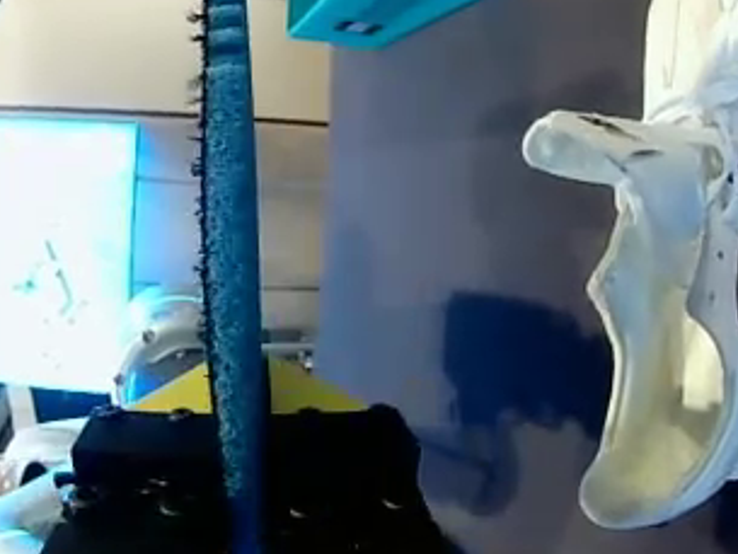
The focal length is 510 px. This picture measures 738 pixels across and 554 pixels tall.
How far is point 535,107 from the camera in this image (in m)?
0.412

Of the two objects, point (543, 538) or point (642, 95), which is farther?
point (543, 538)

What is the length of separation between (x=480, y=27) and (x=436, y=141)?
0.478 ft

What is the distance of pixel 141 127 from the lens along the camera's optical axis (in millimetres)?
1702

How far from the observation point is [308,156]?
78.91 inches

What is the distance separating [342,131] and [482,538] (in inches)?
26.64

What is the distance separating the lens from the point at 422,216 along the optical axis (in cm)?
61.9

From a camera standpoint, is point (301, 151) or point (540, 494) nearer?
point (540, 494)

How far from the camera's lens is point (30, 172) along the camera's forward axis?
1505mm

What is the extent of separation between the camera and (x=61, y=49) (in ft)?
5.252

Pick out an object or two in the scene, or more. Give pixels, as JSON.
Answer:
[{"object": "insole", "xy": [223, 112]}]

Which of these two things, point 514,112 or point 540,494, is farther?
point 514,112

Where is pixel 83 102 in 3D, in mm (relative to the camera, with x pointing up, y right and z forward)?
(639, -1068, 1621)

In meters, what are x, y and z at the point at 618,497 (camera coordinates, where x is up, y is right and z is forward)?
(-0.106, 0.120, 0.204)

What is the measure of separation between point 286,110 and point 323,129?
16.8 cm

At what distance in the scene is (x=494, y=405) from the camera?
0.479 metres

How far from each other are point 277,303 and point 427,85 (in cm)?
174.9

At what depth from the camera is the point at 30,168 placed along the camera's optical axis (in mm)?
1501
